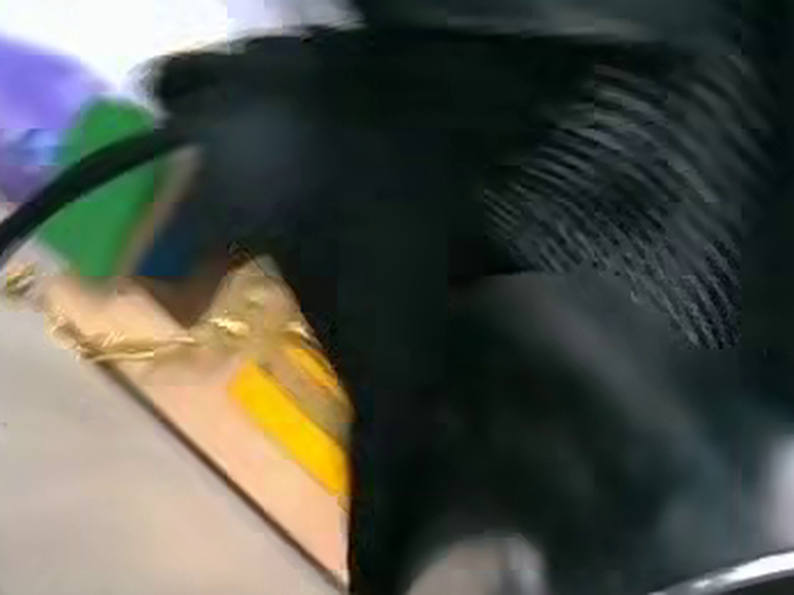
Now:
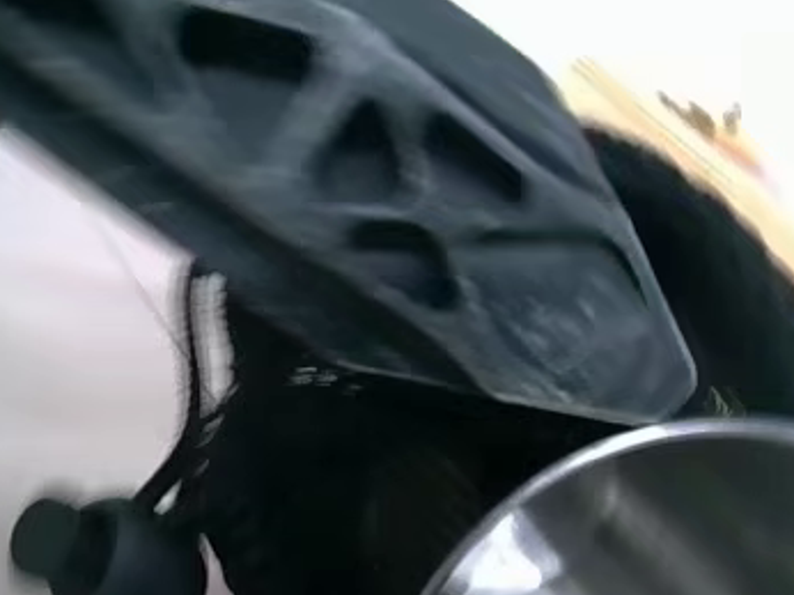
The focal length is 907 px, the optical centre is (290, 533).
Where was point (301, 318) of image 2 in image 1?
moved
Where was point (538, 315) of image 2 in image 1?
moved
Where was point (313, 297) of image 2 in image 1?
moved
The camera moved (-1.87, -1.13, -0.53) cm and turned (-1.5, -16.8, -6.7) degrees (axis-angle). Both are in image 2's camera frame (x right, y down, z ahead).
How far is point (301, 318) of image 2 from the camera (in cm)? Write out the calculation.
Match in image 1: it moved, so can't triangulate
Estimated depth ≈ 7.0 cm
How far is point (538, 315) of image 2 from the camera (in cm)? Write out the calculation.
Match in image 1: it moved, so can't triangulate
Estimated depth ≈ 7.4 cm
